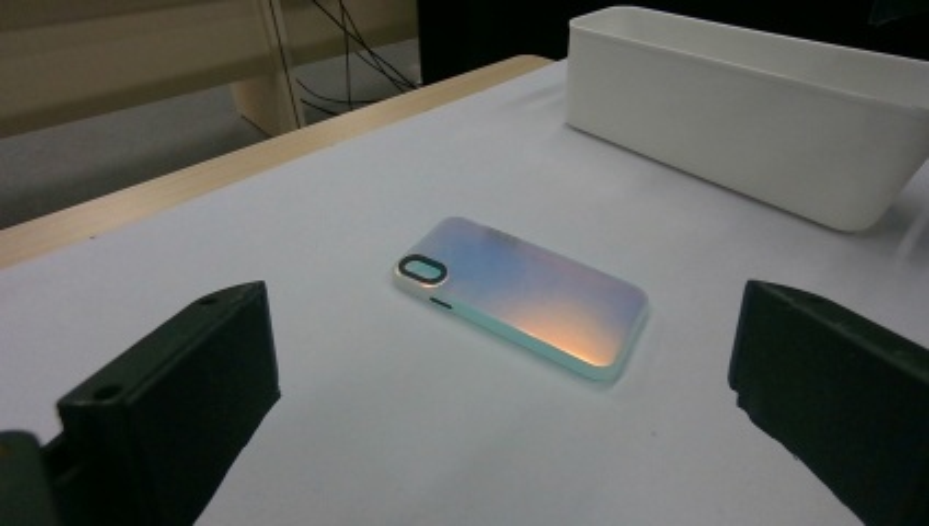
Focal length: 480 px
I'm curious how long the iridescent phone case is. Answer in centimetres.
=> 14.8
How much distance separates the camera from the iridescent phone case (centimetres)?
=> 28.5
